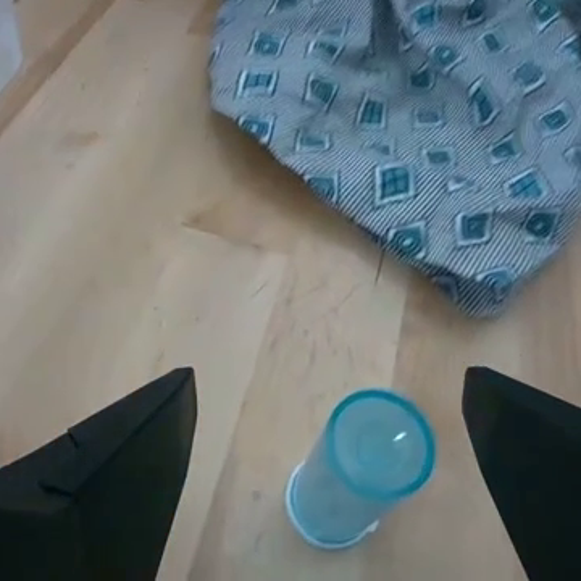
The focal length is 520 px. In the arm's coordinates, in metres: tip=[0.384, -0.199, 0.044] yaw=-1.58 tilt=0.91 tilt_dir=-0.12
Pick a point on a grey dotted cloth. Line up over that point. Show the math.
Grey dotted cloth: pixel (412, 97)
Going straight down, the gripper lands at: (293, 458)
Offset right in the image ≈ 0.060 m
Offset up in the image ≈ 0.174 m
Image right, in the arm's axes = (cos(yaw), sin(yaw)) = (cos(-1.58), sin(-1.58)) = (-0.009, -1.000)
Image up, in the arm's axes = (-sin(yaw), cos(yaw)) = (1.000, -0.009)
Move = offset right × image right + offset up × image up = 0.060 × (-0.009, -1.000) + 0.174 × (1.000, -0.009) = (0.173, -0.062) m
Goal = tip + move = (0.384, -0.199) + (0.173, -0.062) = (0.557, -0.261) m
Distance to move = √(0.173² + (-0.062)²) = 0.184 m
Lined up before moving (within 0.02 m)? 0.184 ≥ 0.02, so no
